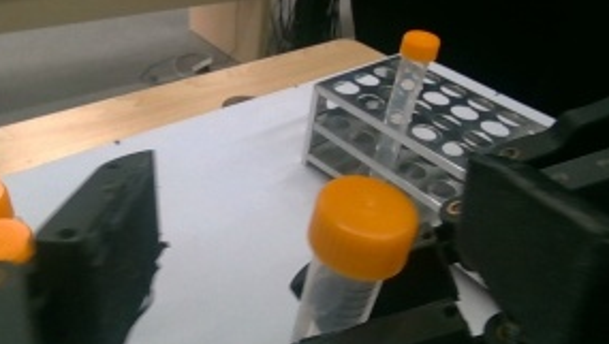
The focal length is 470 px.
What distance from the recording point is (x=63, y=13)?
4.441ft

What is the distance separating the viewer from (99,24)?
7.421ft

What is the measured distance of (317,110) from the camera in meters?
0.354

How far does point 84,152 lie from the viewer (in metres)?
0.353

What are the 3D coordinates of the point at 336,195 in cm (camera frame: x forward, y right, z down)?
(9.8, 0.6, 0.5)

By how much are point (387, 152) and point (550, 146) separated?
0.662ft

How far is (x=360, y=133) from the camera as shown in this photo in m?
0.349

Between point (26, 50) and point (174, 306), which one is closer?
point (174, 306)

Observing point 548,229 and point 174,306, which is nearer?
point 548,229

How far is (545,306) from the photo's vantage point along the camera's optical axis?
0.252 feet

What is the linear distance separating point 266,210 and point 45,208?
15.2 centimetres

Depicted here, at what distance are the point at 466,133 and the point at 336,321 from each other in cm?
23.8

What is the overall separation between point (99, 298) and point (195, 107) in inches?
16.41

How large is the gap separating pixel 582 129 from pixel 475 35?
1156 mm

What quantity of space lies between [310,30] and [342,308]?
1.522 m

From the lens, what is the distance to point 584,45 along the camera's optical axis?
0.981m

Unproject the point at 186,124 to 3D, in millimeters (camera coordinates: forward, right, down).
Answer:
(405, -105, -42)

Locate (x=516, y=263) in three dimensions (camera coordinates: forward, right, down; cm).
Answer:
(8.5, 3.7, 1.6)

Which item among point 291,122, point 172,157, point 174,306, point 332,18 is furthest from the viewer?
point 332,18

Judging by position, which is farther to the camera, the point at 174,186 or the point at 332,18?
the point at 332,18

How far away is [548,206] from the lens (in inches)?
2.98

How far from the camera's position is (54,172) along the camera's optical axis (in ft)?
1.088

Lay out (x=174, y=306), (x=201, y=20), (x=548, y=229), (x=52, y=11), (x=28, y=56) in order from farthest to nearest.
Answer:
(x=201, y=20) → (x=28, y=56) → (x=52, y=11) → (x=174, y=306) → (x=548, y=229)
